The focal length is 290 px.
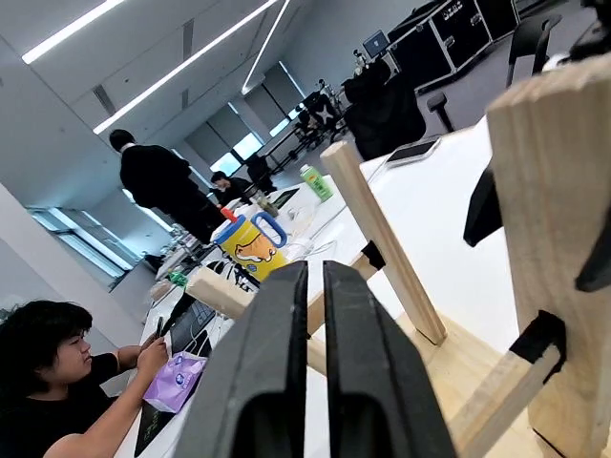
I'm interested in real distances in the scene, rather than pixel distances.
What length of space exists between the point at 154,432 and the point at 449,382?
1.810 feet

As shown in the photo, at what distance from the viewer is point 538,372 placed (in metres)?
0.118

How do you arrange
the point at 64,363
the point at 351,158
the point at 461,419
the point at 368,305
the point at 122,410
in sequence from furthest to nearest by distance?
the point at 64,363 > the point at 122,410 > the point at 351,158 > the point at 461,419 > the point at 368,305

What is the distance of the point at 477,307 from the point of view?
0.998 ft

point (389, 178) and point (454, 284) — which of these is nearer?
point (454, 284)

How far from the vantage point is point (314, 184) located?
3.020ft

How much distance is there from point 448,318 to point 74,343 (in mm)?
1005

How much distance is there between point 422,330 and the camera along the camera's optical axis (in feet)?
0.985

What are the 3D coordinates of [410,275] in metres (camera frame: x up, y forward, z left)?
(-0.022, 0.245, -0.084)

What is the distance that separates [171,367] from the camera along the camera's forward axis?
2.001ft

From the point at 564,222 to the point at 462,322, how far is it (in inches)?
9.19

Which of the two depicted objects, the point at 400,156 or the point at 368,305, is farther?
the point at 400,156

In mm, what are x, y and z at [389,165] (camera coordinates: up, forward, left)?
(231, 795, -213)

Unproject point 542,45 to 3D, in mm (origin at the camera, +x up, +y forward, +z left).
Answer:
(623, 869, -704)

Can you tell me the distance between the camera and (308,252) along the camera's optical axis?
0.702 m

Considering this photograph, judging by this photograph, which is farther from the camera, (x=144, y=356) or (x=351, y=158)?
(x=144, y=356)

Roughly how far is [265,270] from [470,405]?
53.1 centimetres

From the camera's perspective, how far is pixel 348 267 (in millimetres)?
88

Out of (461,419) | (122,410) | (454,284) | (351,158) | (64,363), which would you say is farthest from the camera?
(64,363)

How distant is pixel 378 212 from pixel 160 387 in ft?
1.951

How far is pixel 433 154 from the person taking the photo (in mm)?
671

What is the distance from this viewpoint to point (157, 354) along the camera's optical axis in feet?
2.403

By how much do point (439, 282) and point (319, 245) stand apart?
361 millimetres
